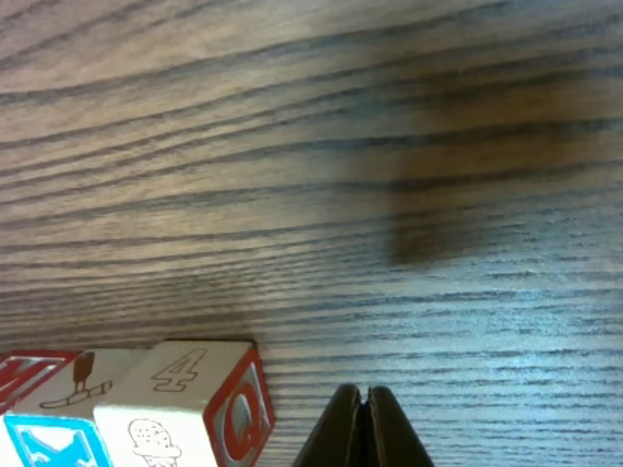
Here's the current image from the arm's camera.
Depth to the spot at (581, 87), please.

90 mm

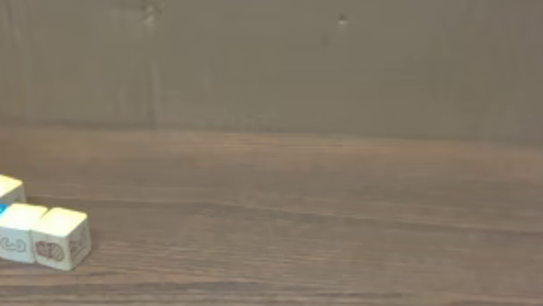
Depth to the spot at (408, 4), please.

573 mm

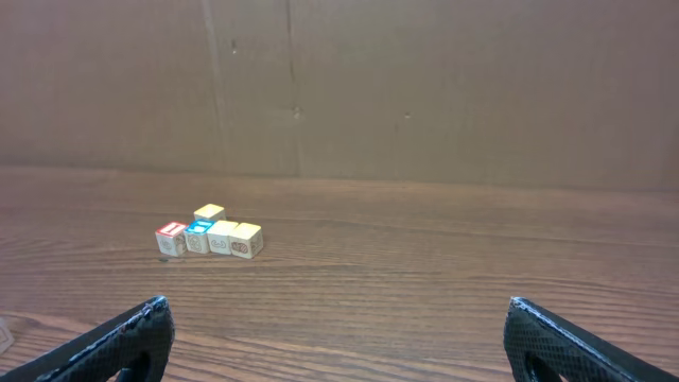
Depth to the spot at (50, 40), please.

635 mm

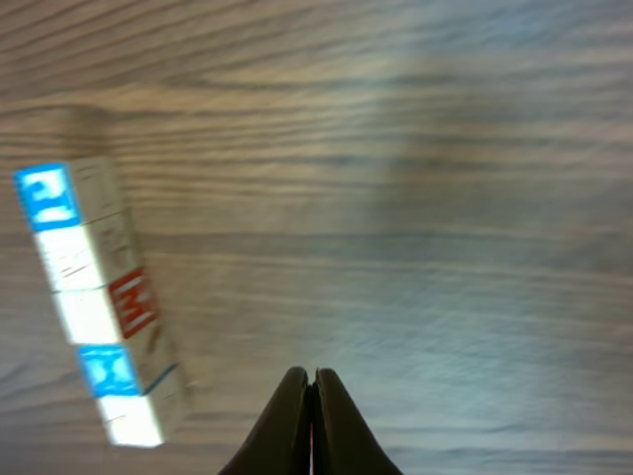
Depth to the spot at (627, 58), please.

144 mm

